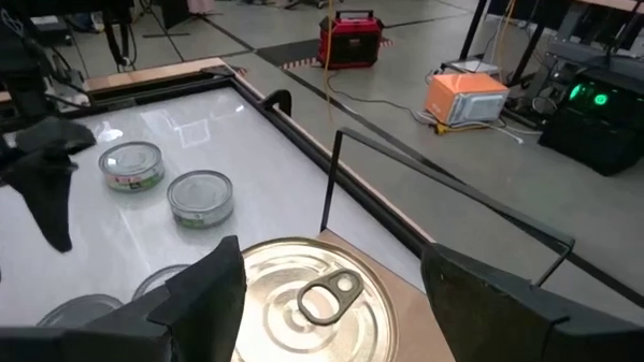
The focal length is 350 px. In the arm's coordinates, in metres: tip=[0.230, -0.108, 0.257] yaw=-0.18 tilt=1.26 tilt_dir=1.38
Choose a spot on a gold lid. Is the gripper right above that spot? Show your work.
Gold lid: at (316, 309)
Where the gripper would land: (323, 337)
Gap right in the image ≈ -0.002 m
Gap up in the image ≈ 0.013 m
Image right, in the arm's axes = (cos(yaw), sin(yaw)) = (cos(-0.18), sin(-0.18)) = (0.984, -0.179)
Image up, in the arm's axes = (-sin(yaw), cos(yaw)) = (0.179, 0.984)
Move = gap right · image right + gap up · image up = -0.002 · (0.984, -0.179) + 0.013 · (0.179, 0.984) = (0.000, 0.013) m
New position = tip + move = (0.230, -0.108) + (0.000, 0.013) = (0.230, -0.095) m
Distance to move = √(0.000² + 0.013²) = 0.013 m
Lined up (within 0.02 m)? 0.013 < 0.02, so yes
